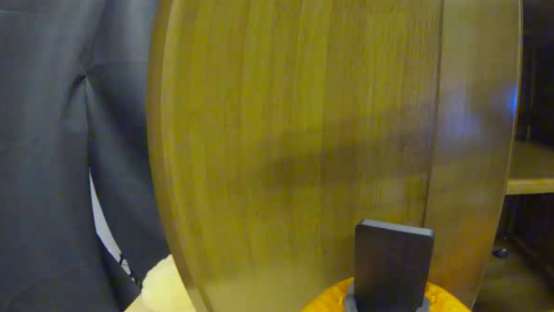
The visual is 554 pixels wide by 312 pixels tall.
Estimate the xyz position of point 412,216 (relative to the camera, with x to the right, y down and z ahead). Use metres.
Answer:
(0.061, 0.033, 0.127)

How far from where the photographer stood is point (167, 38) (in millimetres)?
193

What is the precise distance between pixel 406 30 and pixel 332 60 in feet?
0.125

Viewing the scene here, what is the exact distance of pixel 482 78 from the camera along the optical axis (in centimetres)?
9.2

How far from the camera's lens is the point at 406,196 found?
0.416ft

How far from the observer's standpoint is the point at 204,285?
0.246m

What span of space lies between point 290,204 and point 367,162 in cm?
5.5

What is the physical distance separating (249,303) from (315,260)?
96 millimetres

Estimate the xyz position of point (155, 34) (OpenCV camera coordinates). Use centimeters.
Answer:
(-10.1, -9.8, 20.2)

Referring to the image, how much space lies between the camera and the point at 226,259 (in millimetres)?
214

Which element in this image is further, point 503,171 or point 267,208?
point 267,208

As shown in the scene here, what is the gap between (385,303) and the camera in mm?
95

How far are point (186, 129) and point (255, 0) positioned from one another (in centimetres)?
10.2

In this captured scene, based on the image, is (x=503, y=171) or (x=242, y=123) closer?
(x=503, y=171)

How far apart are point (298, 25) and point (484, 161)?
0.377 feet

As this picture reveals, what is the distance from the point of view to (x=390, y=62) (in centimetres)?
11.8

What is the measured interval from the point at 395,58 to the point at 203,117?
124 mm

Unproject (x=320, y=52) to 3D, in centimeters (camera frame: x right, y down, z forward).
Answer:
(1.9, -5.6, 13.7)

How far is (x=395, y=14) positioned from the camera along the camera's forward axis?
4.38 inches

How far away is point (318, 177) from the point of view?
0.152m

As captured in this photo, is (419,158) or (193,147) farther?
(193,147)
